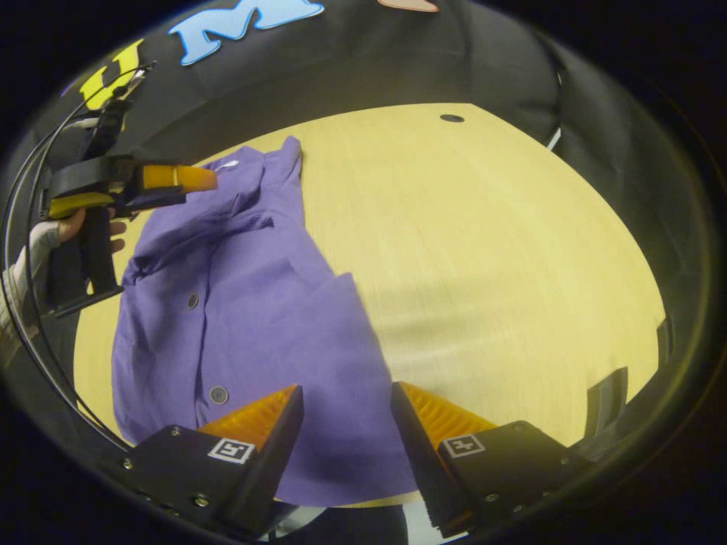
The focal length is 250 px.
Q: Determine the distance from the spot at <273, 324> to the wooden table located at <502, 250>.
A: 242 mm
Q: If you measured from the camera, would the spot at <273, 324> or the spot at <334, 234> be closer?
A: The spot at <273, 324>
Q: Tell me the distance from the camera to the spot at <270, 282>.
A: 234 mm
